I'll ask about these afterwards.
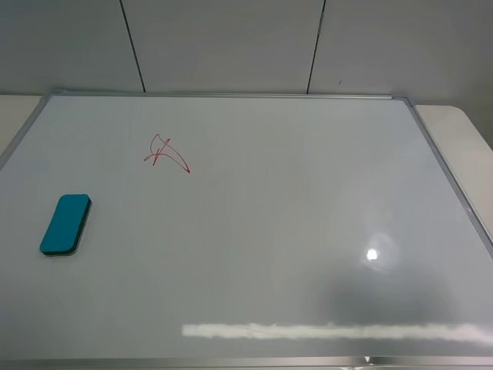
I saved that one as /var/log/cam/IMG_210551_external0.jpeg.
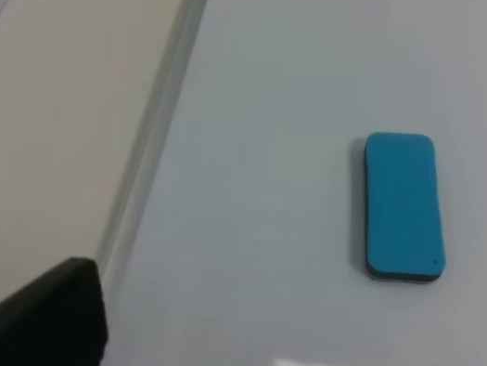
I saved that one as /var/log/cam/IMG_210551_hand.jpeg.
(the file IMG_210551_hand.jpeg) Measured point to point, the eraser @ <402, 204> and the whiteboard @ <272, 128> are 0.111 metres apart.
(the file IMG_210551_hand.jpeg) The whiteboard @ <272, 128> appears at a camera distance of 0.413 metres.
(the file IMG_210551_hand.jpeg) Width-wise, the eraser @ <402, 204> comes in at 0.048 metres.
